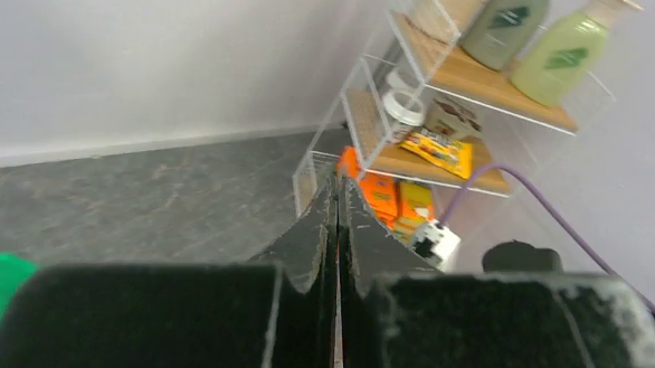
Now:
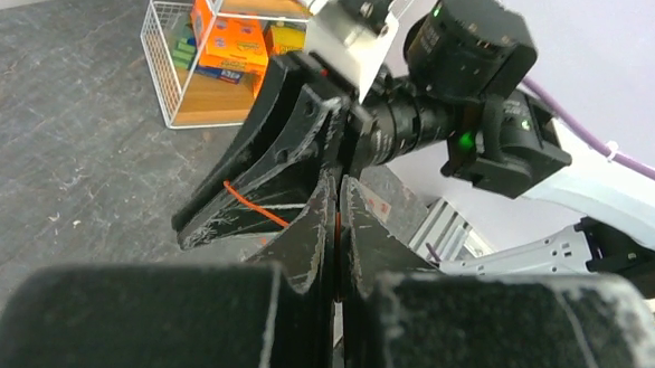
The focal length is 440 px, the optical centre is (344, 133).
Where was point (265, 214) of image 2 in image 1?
hidden
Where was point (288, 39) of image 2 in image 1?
[415, 195]
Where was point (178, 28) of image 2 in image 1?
[325, 173]
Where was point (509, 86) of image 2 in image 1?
moved
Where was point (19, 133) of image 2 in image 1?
[195, 240]
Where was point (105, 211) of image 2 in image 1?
hidden
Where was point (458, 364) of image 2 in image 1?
on the gripper
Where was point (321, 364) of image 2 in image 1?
on the gripper
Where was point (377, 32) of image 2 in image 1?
moved
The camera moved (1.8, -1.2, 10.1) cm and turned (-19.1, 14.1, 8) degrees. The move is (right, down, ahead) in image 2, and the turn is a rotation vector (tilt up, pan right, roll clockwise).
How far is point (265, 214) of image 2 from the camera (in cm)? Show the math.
In image 1: hidden, so can't triangulate
Depth by eye ≈ 26.7 cm
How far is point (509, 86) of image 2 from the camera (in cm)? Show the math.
In image 1: it moved, so can't triangulate
Depth by eye ≈ 28.1 cm
